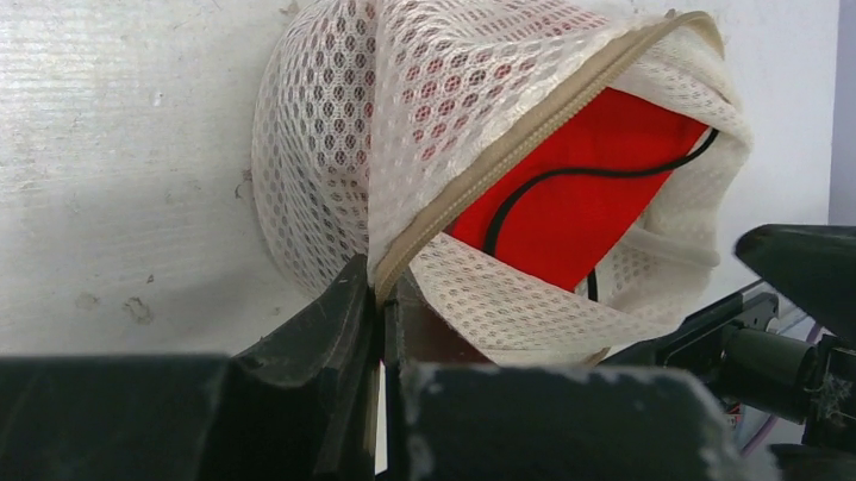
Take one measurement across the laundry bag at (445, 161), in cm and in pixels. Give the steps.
Actual size ≈ 18.9 cm
Edges: (254, 129), (718, 207)
Size in the image = √((718 − 254)² + (207 − 129)²) = 471 px
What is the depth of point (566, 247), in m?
0.205
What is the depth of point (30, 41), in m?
0.160
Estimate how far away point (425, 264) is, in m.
0.167
